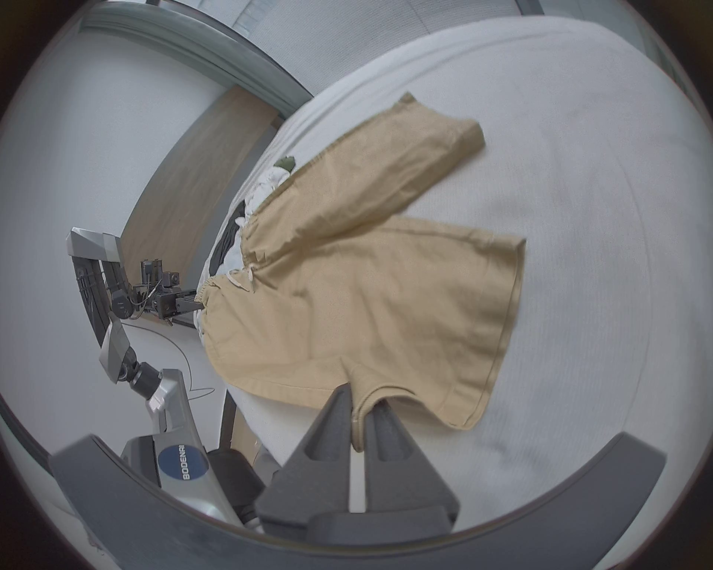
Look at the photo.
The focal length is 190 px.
deeper object, the point at (222,429) vs the point at (433,133): point at (222,429)
z offset the point at (298,312) from the point at (355,328) (centimeters): 5.8
distance between the point at (364,139) and the point at (222,429) (centimeters): 172.0
camera depth of the point at (440,178) (centimeters): 17.1
the point at (426,190) camera range (centimeters): 17.8
the point at (364,139) distance to camera (centimeters): 27.9
